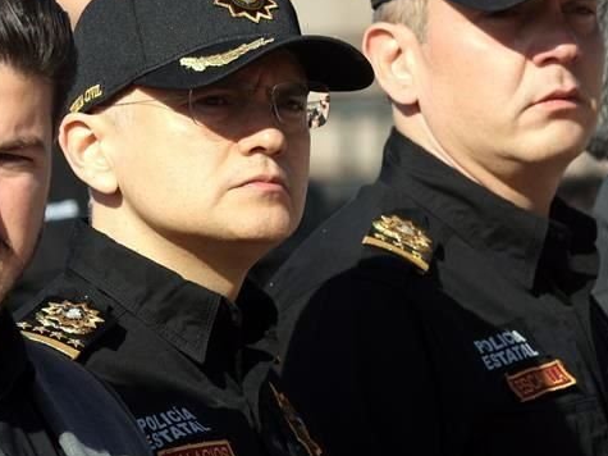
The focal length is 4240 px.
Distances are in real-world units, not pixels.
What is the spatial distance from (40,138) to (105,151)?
129 cm

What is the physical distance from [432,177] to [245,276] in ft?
3.11

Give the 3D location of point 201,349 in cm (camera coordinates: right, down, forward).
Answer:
(-16, 19, 681)

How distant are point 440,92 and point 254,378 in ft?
4.73

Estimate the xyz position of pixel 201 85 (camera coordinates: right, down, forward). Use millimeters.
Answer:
(-164, -228, 6772)

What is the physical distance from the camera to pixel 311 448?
273 inches

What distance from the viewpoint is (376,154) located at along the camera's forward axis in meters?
21.3

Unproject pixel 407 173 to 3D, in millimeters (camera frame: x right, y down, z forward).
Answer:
(198, -104, 8123)

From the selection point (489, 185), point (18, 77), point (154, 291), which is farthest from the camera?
point (489, 185)

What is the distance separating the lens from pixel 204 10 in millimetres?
6974

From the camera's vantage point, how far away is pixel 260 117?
22.8ft

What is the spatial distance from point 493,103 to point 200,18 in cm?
125

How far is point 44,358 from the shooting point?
6195mm

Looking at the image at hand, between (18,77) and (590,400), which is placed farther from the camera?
(590,400)

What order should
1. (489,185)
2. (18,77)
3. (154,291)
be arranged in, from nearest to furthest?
(18,77) → (154,291) → (489,185)

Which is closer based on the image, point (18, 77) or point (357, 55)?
point (18, 77)

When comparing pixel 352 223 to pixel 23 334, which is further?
pixel 352 223

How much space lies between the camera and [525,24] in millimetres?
8141

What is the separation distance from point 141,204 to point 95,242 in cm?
10

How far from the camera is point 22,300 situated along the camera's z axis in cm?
974

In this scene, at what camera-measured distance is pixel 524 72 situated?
8079 millimetres

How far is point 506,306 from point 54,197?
309 cm

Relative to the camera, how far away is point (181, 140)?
6931 mm
